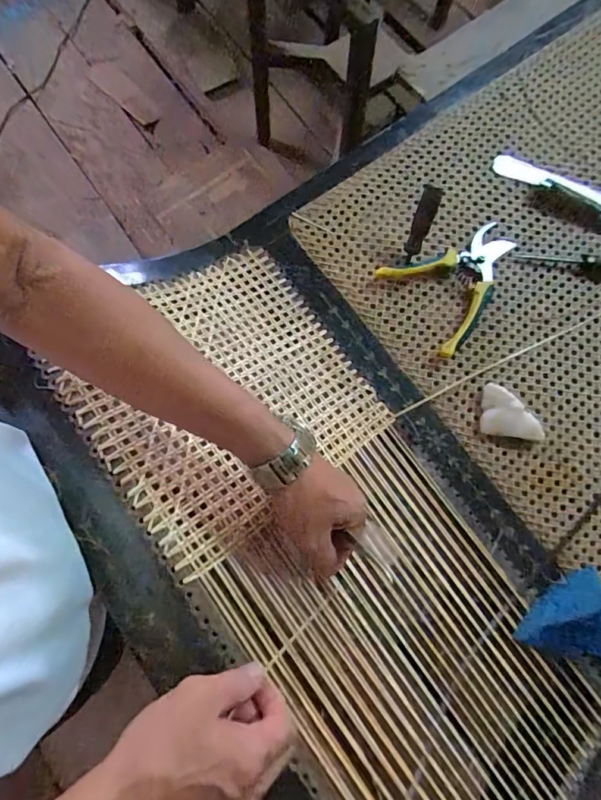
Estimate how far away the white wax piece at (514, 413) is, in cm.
53.5
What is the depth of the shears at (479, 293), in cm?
56.0
